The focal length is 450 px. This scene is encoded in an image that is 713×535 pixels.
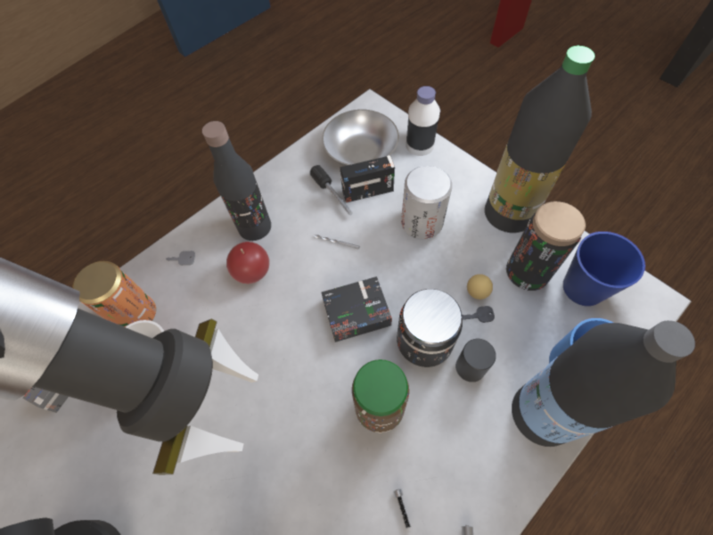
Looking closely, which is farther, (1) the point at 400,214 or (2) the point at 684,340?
(1) the point at 400,214

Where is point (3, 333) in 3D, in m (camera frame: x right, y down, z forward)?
(-0.164, 0.030, 0.207)

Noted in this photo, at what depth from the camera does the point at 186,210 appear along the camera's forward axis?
6.299 ft

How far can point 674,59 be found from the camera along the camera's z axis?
209.4 cm

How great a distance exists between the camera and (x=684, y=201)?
6.069 feet

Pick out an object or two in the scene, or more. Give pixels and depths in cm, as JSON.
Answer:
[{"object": "can", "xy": [425, 201], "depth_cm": 67.4}, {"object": "screwdriver", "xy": [326, 183], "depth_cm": 81.2}, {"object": "ball", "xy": [479, 286], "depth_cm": 68.0}, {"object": "bowl", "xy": [360, 136], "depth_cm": 88.2}]

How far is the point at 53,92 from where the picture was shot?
7.606 ft

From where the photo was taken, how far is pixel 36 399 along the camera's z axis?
0.618 meters

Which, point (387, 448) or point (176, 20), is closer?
point (387, 448)

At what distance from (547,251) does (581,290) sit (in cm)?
10.7

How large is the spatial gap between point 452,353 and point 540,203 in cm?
27.5

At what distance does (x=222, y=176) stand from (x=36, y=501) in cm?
50.3

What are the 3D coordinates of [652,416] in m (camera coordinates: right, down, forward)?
(0.965, 0.486, 1.452)

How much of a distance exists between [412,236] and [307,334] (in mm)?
245

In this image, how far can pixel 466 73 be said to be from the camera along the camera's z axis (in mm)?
2271

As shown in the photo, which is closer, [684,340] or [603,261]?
[684,340]

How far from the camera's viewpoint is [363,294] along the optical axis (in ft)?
2.258

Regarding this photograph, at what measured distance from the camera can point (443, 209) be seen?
0.705m
